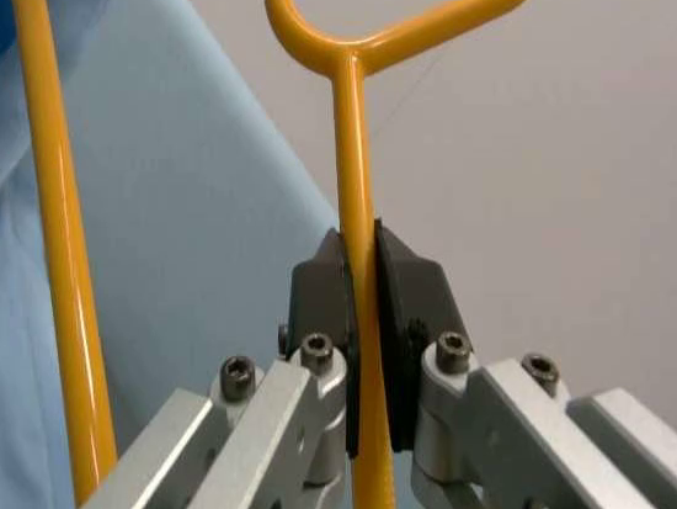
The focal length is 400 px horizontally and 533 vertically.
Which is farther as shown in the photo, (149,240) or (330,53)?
(149,240)

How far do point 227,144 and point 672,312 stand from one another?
690 mm

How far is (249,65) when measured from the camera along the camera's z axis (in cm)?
67.0

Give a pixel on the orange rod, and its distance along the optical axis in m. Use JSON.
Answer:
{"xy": [357, 258], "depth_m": 0.127}

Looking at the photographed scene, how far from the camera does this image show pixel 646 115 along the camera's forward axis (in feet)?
2.03

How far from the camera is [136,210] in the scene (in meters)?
0.62

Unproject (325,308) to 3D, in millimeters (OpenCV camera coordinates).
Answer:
(-3, 10, 102)

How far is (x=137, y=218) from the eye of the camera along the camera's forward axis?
0.61 meters

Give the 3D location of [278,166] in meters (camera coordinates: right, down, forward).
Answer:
(-0.093, -0.101, 0.617)

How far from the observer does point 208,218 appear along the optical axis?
2.004 feet

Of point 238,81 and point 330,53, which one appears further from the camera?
point 238,81

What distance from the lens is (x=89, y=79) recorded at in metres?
0.64

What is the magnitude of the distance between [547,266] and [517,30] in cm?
28.5

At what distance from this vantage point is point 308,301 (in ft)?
0.34

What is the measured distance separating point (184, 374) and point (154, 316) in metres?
0.08

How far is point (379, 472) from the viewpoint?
0.12m

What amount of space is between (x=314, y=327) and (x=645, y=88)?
0.73 m
